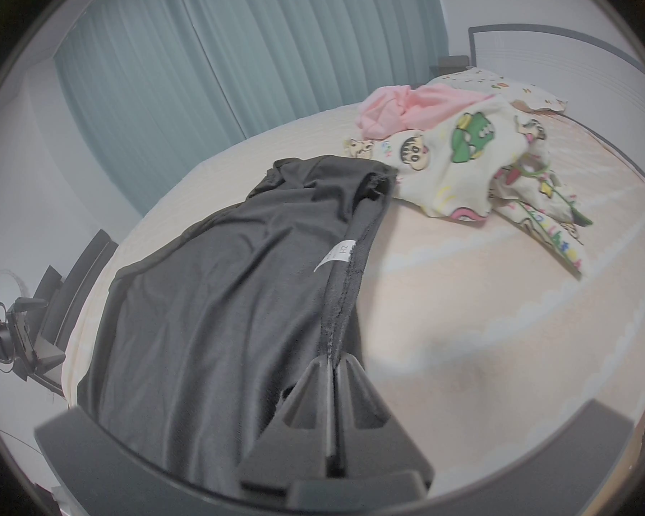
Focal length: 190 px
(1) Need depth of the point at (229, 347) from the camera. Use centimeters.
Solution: About 12.9 centimeters
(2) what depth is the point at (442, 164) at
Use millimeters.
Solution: About 136 millimeters
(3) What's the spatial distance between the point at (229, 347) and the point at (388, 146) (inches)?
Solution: About 10.3 inches
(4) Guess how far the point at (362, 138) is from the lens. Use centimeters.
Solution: About 23.0 centimeters
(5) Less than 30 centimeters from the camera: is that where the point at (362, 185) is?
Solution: Yes
